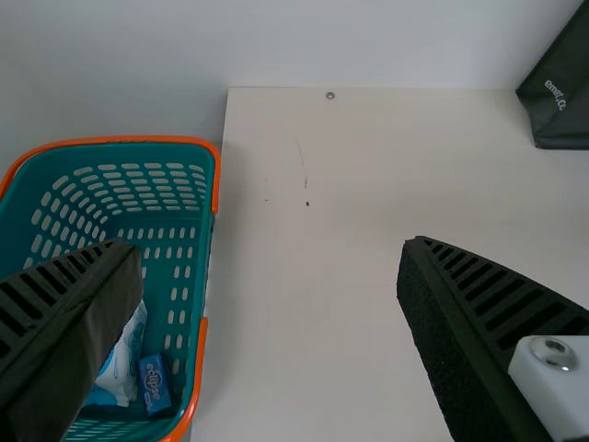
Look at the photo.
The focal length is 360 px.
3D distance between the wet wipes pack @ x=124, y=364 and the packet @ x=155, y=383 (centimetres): 5.1
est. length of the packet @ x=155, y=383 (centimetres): 7.7
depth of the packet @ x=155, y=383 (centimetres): 50.4
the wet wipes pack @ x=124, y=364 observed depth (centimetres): 49.3
